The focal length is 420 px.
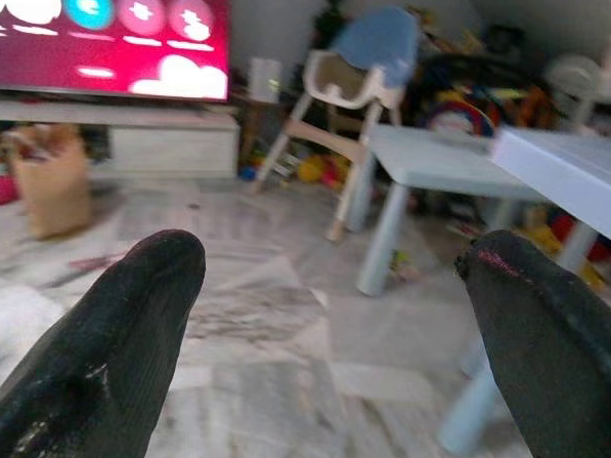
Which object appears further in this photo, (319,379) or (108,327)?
(319,379)

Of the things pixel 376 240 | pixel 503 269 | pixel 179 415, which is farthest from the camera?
pixel 376 240

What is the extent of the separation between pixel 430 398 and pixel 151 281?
44.92 inches

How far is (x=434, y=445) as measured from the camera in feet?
3.150

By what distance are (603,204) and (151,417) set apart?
1.622 ft

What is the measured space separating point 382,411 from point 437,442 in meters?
0.138

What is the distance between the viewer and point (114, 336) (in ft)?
0.200

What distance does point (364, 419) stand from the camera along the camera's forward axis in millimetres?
988

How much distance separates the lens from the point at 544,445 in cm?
7.5

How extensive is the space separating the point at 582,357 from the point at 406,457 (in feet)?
3.300

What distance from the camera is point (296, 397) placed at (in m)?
1.013

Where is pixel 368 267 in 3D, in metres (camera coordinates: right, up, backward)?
(0.204, -0.126, -1.354)

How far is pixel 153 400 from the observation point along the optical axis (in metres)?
0.074

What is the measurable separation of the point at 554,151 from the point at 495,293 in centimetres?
50.6

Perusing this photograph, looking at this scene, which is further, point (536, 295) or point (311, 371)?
point (311, 371)

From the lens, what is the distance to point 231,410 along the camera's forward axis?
959mm

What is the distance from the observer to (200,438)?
0.894 m

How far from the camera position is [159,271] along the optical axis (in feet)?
0.254

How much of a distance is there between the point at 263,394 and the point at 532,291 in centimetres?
101.8

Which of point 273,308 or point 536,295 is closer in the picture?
point 536,295

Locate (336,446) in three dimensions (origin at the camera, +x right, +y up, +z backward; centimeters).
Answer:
(6.8, -48.3, -92.3)

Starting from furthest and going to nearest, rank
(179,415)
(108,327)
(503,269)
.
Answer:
(179,415) → (503,269) → (108,327)

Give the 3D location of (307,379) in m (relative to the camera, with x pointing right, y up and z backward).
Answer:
(0.004, -0.385, -1.062)
